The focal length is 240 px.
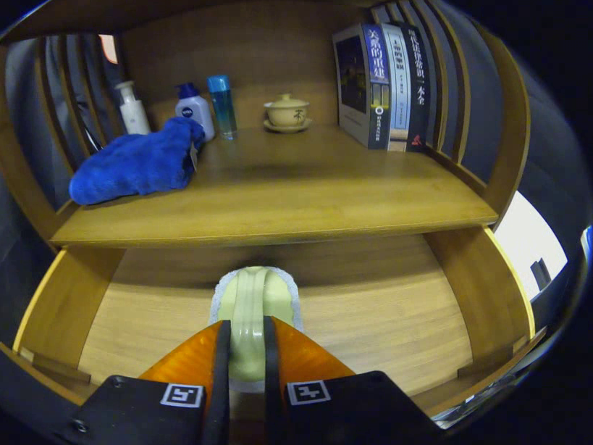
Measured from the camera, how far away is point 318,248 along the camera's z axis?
0.34 metres

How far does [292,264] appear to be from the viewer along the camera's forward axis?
32.0 centimetres

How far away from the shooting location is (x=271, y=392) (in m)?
0.06

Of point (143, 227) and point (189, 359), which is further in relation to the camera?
point (143, 227)

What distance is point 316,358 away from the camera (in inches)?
3.53

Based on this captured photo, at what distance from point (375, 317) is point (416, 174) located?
212 mm

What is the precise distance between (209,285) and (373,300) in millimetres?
214

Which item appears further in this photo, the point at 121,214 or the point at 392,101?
the point at 392,101

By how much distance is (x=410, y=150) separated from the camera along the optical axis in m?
0.35

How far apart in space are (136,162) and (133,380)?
0.25m

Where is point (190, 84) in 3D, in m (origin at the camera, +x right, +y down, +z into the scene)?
(-0.172, -0.288, 0.323)

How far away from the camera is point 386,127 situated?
32.1 centimetres

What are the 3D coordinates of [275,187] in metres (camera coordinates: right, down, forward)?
(-0.022, -0.044, 0.255)

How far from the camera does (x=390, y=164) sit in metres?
0.30

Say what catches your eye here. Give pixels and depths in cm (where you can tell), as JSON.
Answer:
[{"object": "drawer", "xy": [66, 306], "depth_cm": 16.6}, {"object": "pale green brush", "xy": [255, 299]}]

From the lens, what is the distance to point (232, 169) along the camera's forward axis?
297 mm

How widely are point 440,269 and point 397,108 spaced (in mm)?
279
